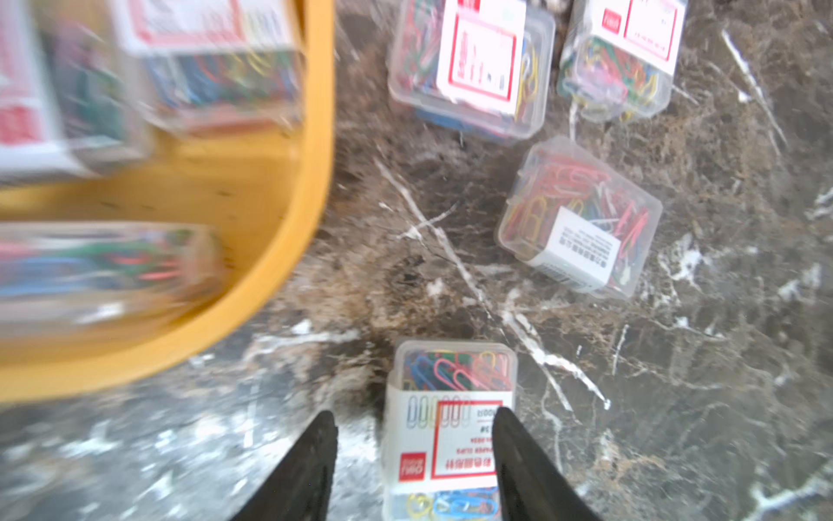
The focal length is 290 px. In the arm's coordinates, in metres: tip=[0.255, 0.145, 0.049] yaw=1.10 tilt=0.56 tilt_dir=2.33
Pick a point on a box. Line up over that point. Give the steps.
Box: at (450, 406)
Where the gripper would land: (407, 402)
Error right in the image ≈ 0.018 m
Error up in the image ≈ -0.002 m
Image right, in the arm's axes = (cos(yaw), sin(yaw)) = (cos(1.10), sin(1.10)) = (0.454, 0.891)
Image up, in the arm's axes = (-sin(yaw), cos(yaw)) = (-0.891, 0.454)
Move = error right × image right + error up × image up = 0.018 × (0.454, 0.891) + (-0.002) × (-0.891, 0.454) = (0.010, 0.015) m
New position = tip + move = (0.255, 0.145) + (0.010, 0.015) = (0.265, 0.160) m
Length of the move = √(0.010² + 0.015²) = 0.018 m
Lined up already (within 0.02 m)? 0.018 < 0.02, so yes
